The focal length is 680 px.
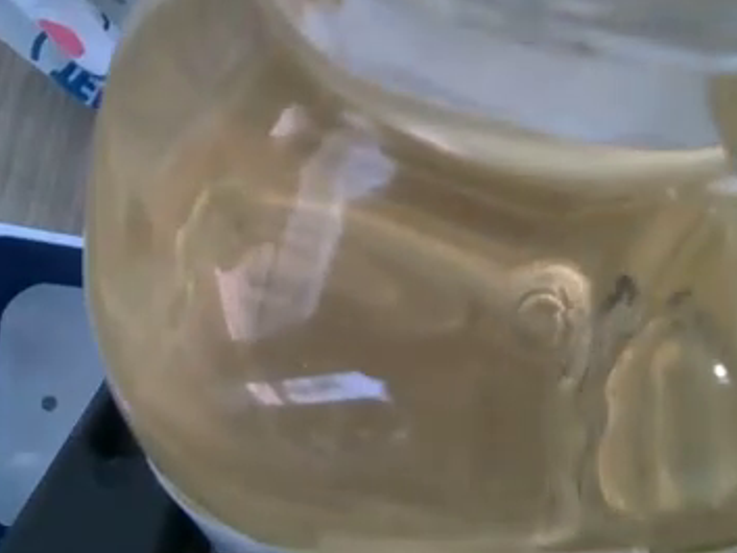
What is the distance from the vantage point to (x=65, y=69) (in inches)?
8.53

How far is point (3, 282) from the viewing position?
16.9 centimetres

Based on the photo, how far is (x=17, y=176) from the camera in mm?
237

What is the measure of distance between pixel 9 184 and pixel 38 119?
2.7 cm

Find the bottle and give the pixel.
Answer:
(518, 326)

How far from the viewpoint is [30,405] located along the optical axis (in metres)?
0.173

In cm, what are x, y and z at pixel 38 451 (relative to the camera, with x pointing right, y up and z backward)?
(-8.7, -4.6, -17.4)

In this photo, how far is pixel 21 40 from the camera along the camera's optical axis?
21.5cm

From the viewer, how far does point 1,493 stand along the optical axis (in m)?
0.165

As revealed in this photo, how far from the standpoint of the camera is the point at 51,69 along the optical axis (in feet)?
0.729

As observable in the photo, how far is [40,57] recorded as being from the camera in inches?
8.59

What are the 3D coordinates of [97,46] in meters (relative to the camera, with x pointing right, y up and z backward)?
(-0.080, 0.067, -0.195)
